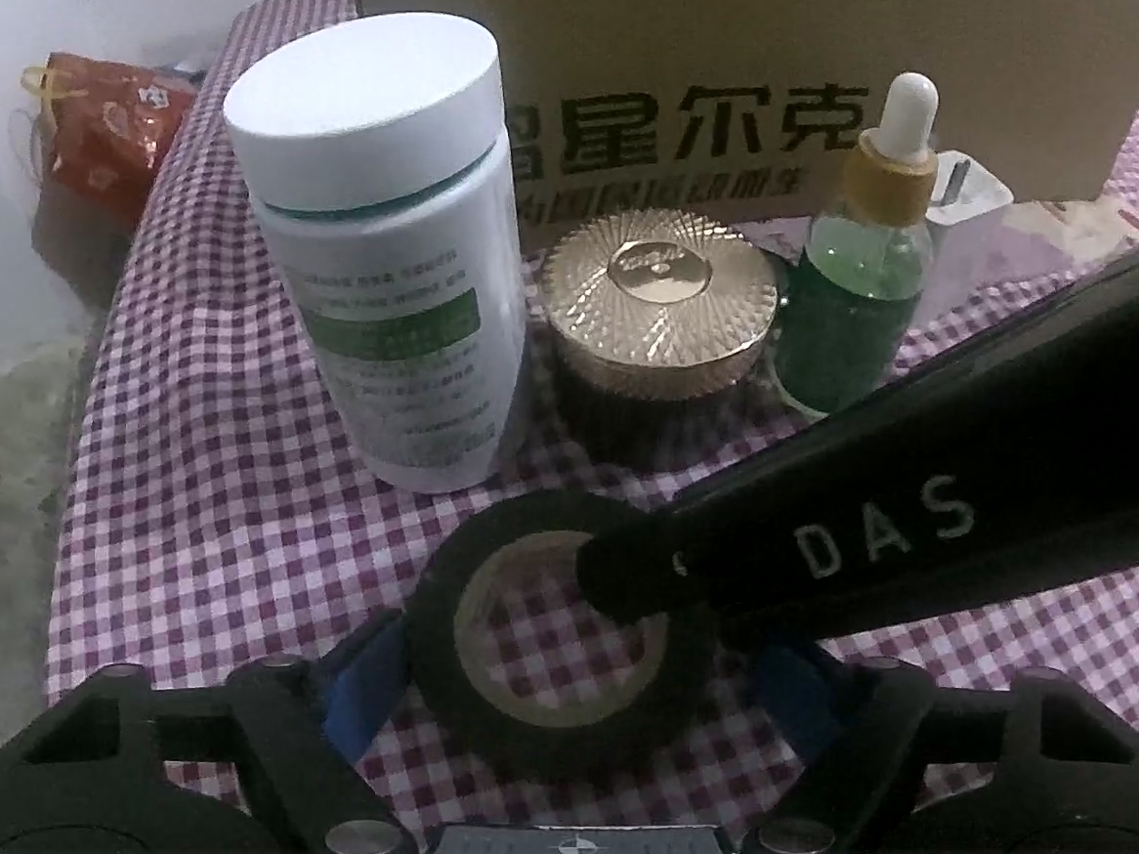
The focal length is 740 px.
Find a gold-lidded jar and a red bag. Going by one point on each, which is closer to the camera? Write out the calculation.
Gold-lidded jar: at (662, 300), depth ≈ 16.0 cm
Red bag: at (101, 124), depth ≈ 68.2 cm
Depths: 16.0 < 68.2
Closer: gold-lidded jar
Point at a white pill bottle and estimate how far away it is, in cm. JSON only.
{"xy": [384, 251], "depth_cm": 11.8}
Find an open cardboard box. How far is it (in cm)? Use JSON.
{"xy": [755, 7], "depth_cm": 17.3}
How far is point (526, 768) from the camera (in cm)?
13.4
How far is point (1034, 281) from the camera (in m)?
0.227
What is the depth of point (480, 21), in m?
0.163
